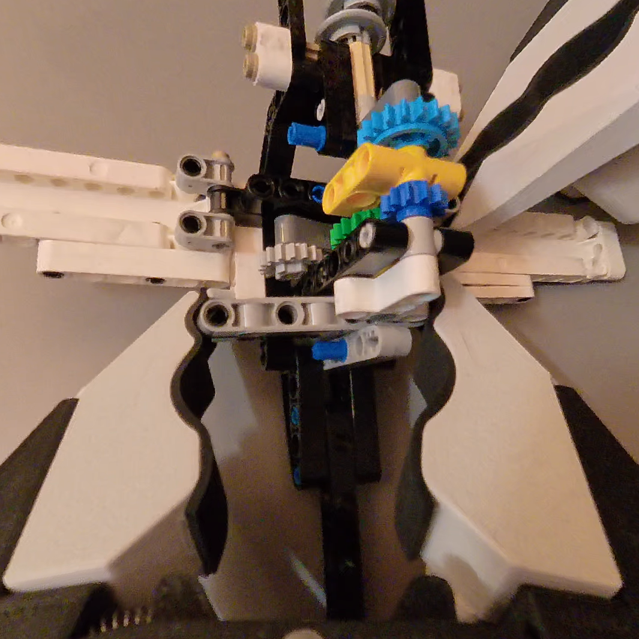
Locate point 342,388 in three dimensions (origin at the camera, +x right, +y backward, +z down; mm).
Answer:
(7, -137, 20)

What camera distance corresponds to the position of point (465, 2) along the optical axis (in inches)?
9.07

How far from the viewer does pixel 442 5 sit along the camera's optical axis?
228 millimetres

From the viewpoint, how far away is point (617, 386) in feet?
0.564

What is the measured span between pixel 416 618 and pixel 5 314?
15.7cm

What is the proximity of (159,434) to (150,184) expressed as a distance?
70mm

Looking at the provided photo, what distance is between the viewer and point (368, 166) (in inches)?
3.86

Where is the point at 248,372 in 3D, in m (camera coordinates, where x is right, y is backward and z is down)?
(-0.023, -0.159, 0.018)

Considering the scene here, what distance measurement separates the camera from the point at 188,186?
4.88 inches

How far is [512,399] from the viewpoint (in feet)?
0.297

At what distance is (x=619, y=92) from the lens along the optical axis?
0.428 feet

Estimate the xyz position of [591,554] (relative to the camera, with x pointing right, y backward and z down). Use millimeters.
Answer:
(36, -64, 31)

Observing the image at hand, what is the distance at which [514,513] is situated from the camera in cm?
6.9

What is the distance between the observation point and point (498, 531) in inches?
2.62
